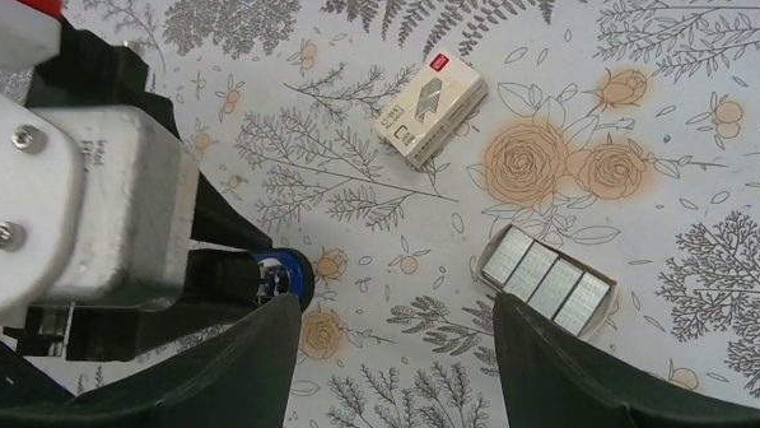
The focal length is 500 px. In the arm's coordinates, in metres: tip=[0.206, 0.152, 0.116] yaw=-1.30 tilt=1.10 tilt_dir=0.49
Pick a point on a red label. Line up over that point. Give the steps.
Red label: pixel (441, 61)
Spot straight below the gripper: (482, 315)
Error right in the picture: about -0.011 m
Error up in the picture: about 0.125 m
Picture right, in the arm's axes = (cos(yaw), sin(yaw)) = (cos(-1.30), sin(-1.30)) = (0.267, -0.964)
Picture up, in the arm's axes = (-sin(yaw), cos(yaw)) = (0.964, 0.267)
Move = error right * picture right + error up * picture up = -0.011 * (0.267, -0.964) + 0.125 * (0.964, 0.267) = (0.118, 0.044) m
Goal = tip + move = (0.206, 0.152) + (0.118, 0.044) = (0.324, 0.196) m
Distance to move = sqrt(0.118^2 + 0.044^2) = 0.126 m
Lined up to begin with (within 0.02 m)? 0.126 >= 0.02, so no
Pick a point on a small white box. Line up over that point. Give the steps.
Small white box: pixel (423, 116)
Spot straight below the gripper: (482, 315)
Error right in the picture: about -0.021 m
Error up in the picture: about 0.097 m
Picture right, in the arm's axes = (cos(yaw), sin(yaw)) = (cos(-1.30), sin(-1.30)) = (0.267, -0.964)
Picture up, in the arm's axes = (-sin(yaw), cos(yaw)) = (0.964, 0.267)
Move = error right * picture right + error up * picture up = -0.021 * (0.267, -0.964) + 0.097 * (0.964, 0.267) = (0.088, 0.046) m
Goal = tip + move = (0.206, 0.152) + (0.088, 0.046) = (0.294, 0.198) m
Distance to move = sqrt(0.088^2 + 0.046^2) = 0.099 m
Lined up to begin with (within 0.02 m)? 0.099 >= 0.02, so no
